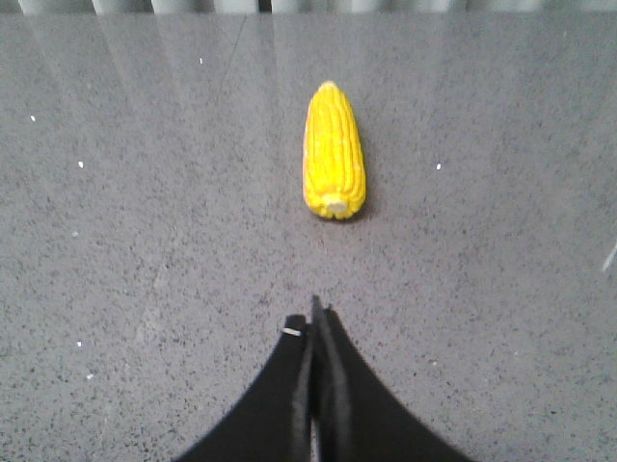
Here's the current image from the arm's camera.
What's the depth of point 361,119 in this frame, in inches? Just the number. 19.2
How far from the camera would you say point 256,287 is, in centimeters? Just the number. 34.9
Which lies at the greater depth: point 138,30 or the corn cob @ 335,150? point 138,30
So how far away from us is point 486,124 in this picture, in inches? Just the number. 18.8
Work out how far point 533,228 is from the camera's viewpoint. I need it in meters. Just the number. 0.380
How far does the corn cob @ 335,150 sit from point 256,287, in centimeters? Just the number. 12.7
